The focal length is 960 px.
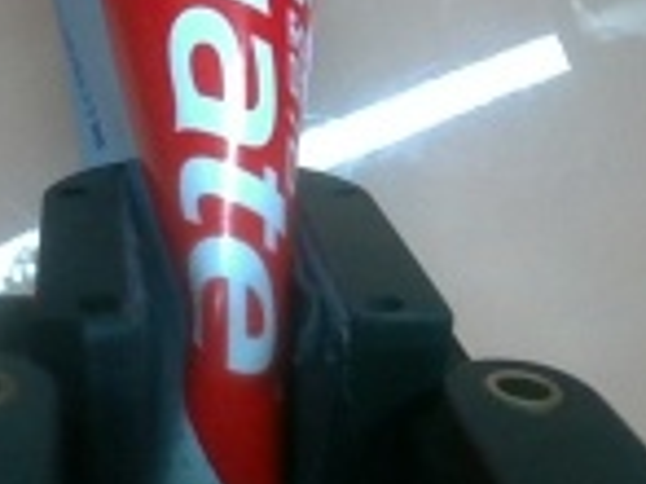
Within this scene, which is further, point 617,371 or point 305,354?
point 617,371

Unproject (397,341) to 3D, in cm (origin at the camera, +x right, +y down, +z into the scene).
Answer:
(0.6, 0.8, 8.2)

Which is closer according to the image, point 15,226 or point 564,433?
point 564,433

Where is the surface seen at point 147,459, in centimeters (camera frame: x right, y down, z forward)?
(-1.6, 2.0, 8.3)

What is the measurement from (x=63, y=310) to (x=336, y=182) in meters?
0.037

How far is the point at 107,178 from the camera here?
0.336 feet

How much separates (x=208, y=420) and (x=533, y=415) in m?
0.029

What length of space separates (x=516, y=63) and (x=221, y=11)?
0.058 m

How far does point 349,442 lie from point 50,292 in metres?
0.030

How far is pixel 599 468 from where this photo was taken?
0.241 feet

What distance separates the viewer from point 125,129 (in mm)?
99

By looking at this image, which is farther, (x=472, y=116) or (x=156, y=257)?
(x=472, y=116)

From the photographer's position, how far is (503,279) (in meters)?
0.134

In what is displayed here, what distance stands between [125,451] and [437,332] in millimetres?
28

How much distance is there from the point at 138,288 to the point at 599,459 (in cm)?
4.0

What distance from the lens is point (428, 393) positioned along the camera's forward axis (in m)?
0.084

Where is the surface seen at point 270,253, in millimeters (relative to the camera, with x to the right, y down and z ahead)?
(-5, 1, 92)

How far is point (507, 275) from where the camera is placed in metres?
0.135

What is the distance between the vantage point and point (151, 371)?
83 mm

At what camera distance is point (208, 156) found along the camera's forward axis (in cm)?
9.3

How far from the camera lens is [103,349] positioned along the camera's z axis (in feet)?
0.256
